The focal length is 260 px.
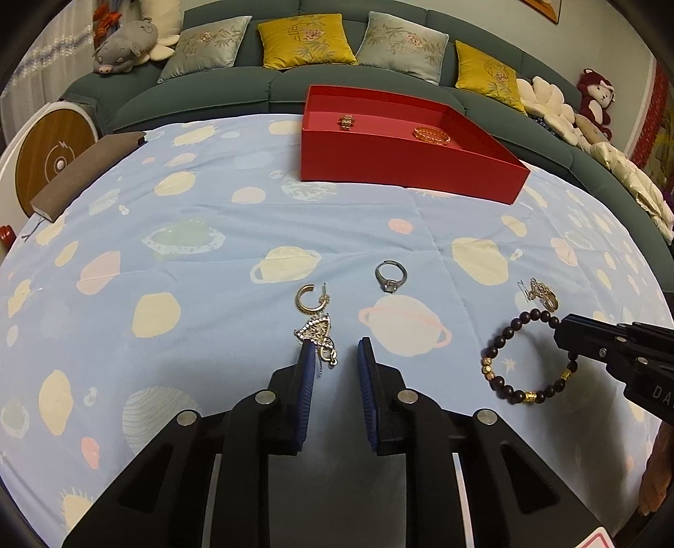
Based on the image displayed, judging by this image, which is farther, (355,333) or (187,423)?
(355,333)

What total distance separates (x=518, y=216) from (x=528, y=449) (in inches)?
10.29

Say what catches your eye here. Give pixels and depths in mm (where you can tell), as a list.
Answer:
- silver ring (391, 276)
- blue tablecloth (211, 321): 127 mm
- triangular filigree earring (317, 335): 130 mm
- brown notebook (84, 169)
- dark green sofa (253, 91): 655 mm
- gold hoop earring (311, 299)

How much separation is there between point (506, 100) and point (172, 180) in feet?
4.696

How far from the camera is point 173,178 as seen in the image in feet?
0.689

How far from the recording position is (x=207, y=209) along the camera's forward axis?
7.18 inches

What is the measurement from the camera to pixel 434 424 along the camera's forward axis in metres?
0.063

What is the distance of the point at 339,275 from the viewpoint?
156mm

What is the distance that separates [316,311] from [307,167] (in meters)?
0.130

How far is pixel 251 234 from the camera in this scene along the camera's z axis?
17.0 centimetres

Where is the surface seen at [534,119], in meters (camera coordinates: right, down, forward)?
(1.037, -0.867, 0.873)

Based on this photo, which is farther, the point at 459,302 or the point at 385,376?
the point at 459,302

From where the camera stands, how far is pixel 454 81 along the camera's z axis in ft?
3.108

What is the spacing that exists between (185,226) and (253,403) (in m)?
0.154

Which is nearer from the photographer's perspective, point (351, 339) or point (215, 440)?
point (215, 440)

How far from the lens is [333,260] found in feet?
0.533

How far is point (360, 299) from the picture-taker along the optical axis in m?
0.147

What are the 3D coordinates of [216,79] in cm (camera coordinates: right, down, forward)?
(-44.3, -73.7, 65.3)
